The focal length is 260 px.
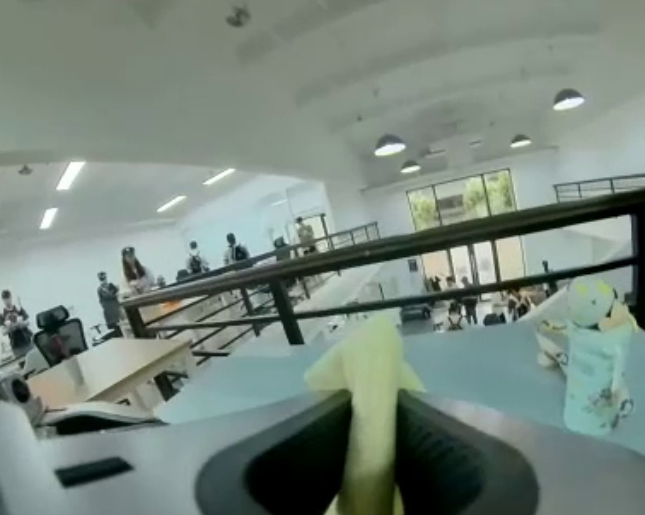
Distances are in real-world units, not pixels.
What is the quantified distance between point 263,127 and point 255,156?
0.57 m

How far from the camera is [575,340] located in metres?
0.19

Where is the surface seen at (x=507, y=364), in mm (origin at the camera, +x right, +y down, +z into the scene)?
(362, 218, 399)

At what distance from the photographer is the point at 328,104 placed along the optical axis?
175.41 inches

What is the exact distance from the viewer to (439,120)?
519.9 centimetres

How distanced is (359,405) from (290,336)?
1.07 meters

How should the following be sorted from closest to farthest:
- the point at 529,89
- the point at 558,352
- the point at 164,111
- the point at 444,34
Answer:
the point at 558,352, the point at 164,111, the point at 444,34, the point at 529,89

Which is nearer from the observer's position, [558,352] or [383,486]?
[383,486]

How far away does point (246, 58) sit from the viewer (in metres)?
2.99

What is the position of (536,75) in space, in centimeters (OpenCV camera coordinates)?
(416.1, -379.5, 335.8)

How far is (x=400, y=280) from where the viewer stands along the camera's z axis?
7.37 metres

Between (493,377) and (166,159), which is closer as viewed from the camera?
(493,377)

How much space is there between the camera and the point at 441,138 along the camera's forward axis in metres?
5.44

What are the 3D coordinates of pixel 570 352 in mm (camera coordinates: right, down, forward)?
(289, 116, 204)

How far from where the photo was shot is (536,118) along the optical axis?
419.4cm

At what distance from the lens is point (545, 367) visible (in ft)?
1.12

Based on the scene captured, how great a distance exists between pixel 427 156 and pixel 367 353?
22.234 feet

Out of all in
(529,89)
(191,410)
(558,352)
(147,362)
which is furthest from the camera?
(529,89)

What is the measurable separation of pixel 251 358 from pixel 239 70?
3929 millimetres

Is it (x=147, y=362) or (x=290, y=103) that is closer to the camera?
(x=147, y=362)

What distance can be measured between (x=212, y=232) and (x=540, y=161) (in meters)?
8.18

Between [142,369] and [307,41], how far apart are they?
3.91 meters

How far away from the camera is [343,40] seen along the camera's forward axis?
2.92 meters
